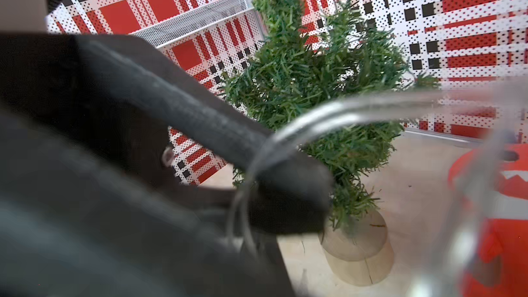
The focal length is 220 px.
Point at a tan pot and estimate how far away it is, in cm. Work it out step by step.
Position in the image: (357, 246)
Opposite edges: (327, 260), (389, 242)
Size in the image = √((389 - 327)² + (260 - 242)²) = 65 px
True size ≈ 8.4 cm
Distance = focal length × true size / size in the image = 220 × 8.4 / 65 = 28.4 cm
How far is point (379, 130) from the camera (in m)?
0.185
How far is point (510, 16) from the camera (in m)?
0.335
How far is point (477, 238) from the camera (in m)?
0.250
